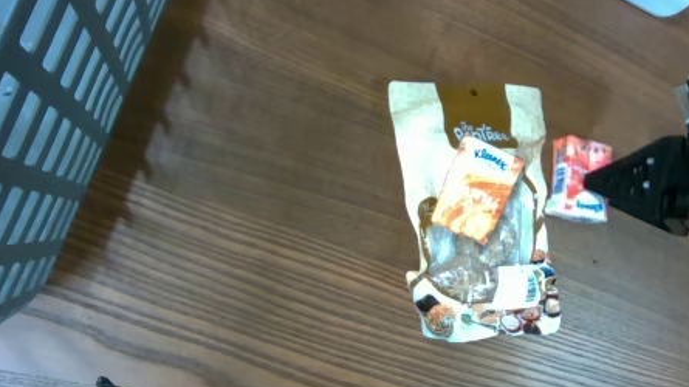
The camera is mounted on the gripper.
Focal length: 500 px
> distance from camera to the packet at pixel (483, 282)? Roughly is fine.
43 centimetres
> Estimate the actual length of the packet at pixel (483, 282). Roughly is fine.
22 centimetres
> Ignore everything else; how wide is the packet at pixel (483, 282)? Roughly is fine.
13 centimetres
